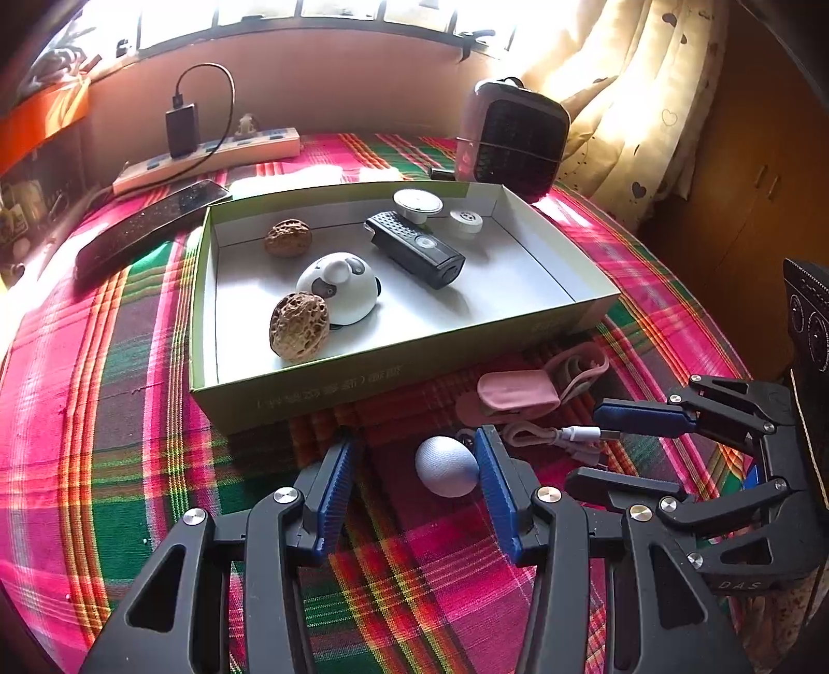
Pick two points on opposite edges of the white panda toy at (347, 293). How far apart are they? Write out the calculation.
Actual size ~ 3.9 cm
Opposite edges: (316, 260), (367, 314)
Size in the image = sqrt((367 - 316)**2 + (314 - 260)**2) = 74 px
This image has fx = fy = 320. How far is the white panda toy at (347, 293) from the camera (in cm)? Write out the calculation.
Depth = focal length * actual size / size in the image = 320 * 3.9 / 74 = 16.9 cm
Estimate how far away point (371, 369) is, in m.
0.120
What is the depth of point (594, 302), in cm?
16.6
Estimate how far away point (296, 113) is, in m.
0.390
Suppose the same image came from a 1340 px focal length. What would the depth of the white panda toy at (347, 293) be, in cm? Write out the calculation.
Depth = focal length * actual size / size in the image = 1340 * 3.9 / 74 = 70.6 cm
